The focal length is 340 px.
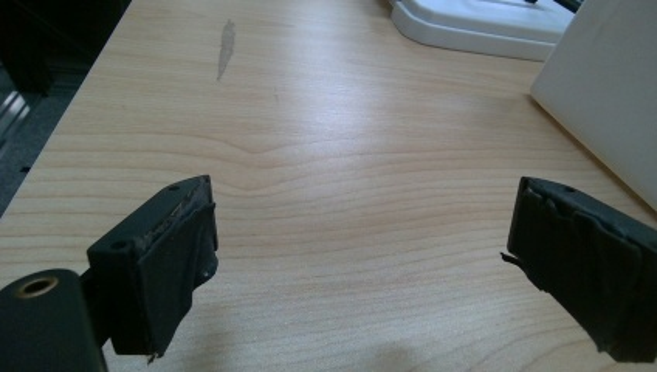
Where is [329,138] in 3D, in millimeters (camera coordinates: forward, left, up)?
(185, 0, 26)

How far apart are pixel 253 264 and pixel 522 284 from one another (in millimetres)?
113

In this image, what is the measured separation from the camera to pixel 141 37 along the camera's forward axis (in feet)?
0.72

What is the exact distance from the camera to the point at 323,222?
14.5cm

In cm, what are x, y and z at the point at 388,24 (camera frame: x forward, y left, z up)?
(33.0, -5.9, 16.0)

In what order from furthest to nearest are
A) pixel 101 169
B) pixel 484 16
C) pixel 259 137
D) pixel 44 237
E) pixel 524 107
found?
pixel 484 16 > pixel 524 107 > pixel 259 137 > pixel 101 169 > pixel 44 237

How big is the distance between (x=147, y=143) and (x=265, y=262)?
8.4cm

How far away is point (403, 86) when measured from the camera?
0.804 ft

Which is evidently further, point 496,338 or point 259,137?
point 259,137

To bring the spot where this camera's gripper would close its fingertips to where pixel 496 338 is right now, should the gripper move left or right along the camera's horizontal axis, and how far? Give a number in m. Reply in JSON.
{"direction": "right", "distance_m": 0.052}

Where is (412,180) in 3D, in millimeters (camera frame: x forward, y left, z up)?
(174, -44, 3)

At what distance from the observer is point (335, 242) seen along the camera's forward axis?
0.455ft

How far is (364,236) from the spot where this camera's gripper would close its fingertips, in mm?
34

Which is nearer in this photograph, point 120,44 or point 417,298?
point 417,298

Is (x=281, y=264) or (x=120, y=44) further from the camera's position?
(x=120, y=44)

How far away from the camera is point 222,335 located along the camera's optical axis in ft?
0.35

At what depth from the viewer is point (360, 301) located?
123mm

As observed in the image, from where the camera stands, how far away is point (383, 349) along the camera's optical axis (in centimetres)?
11.2

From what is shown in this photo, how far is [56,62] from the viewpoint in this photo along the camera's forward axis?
3.109ft

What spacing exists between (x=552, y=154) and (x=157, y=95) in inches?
9.66

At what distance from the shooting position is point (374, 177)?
0.17 m

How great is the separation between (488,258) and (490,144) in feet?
0.30

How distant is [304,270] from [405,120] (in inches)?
5.02

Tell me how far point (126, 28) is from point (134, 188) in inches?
5.91

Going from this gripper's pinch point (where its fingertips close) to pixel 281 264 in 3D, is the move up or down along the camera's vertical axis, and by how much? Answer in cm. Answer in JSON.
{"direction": "down", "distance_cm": 2.2}

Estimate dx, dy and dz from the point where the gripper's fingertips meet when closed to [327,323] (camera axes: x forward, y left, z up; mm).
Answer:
(1, 10, -39)

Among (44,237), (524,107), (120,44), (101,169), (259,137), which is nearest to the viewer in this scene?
(44,237)
